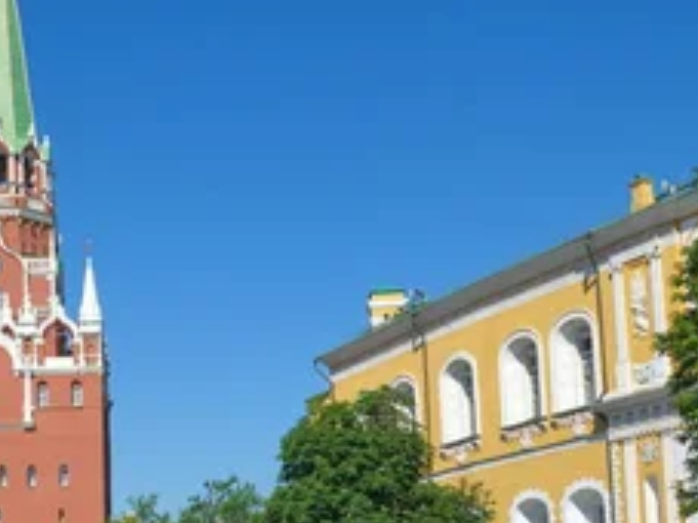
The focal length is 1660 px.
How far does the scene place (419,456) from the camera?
204ft

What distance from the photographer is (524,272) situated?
65.1 metres

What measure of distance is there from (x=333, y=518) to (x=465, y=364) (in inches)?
508

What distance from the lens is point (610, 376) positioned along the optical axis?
58682 millimetres

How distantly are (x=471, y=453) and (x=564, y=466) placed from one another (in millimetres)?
8134

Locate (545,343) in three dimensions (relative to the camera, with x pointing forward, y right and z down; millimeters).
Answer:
(63619, 7283, 3081)

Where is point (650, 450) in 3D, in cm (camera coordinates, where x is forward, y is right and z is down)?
(5560, 971, 619)

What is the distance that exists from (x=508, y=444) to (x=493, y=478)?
1.72 m

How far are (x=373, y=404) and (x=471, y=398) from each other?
823 centimetres

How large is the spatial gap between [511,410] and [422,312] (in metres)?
9.01

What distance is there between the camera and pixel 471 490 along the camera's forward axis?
62.5m

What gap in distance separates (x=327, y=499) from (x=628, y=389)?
37.3 feet

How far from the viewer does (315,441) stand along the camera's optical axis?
6148cm

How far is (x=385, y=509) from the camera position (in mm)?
60021

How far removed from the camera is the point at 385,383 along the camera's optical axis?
257 feet

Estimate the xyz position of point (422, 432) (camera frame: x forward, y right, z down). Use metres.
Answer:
(67.10, 2.92, 6.84)

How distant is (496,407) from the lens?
67169mm

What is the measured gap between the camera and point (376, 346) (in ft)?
261
